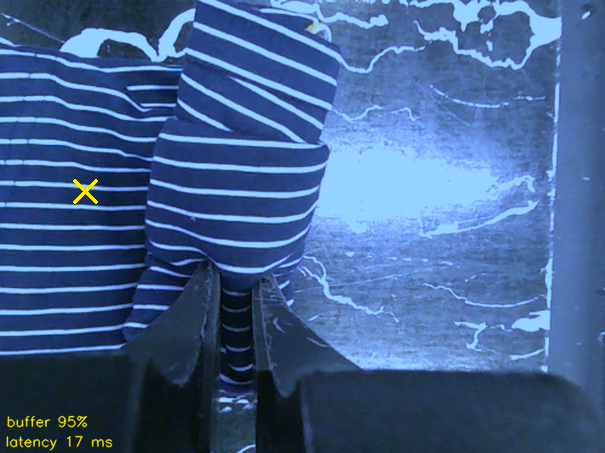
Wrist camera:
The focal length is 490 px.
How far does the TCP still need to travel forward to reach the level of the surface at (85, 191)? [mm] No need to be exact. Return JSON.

{"estimate_mm": 21}

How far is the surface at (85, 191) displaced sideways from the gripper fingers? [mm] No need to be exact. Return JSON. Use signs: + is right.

{"right_mm": -48}

